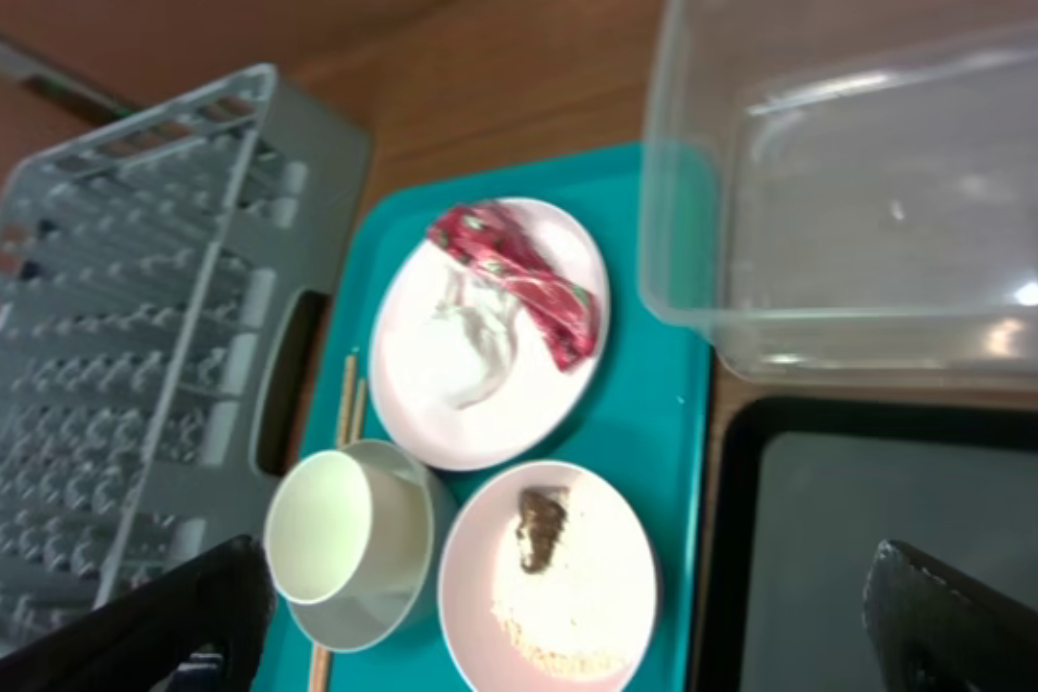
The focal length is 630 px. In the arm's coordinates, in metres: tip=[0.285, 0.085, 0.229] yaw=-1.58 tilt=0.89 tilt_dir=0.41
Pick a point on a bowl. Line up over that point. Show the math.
Bowl: at (546, 631)
Going straight down, the gripper lands at: (796, 577)
Gap right in the picture: about -0.129 m
Gap up in the picture: about -0.027 m
Picture right, in the arm's axes = (cos(yaw), sin(yaw)) = (cos(-1.58), sin(-1.58)) = (-0.009, -1.000)
Picture up, in the arm's axes = (-sin(yaw), cos(yaw)) = (1.000, -0.009)
Move = gap right * picture right + gap up * picture up = -0.129 * (-0.009, -1.000) + (-0.027) * (1.000, -0.009) = (-0.026, 0.129) m
Goal = tip + move = (0.285, 0.085) + (-0.026, 0.129) = (0.259, 0.214) m
Distance to move = sqrt((-0.026)^2 + 0.129^2) = 0.132 m
Lined up before the move (within 0.02 m)? 0.132 >= 0.02, so no
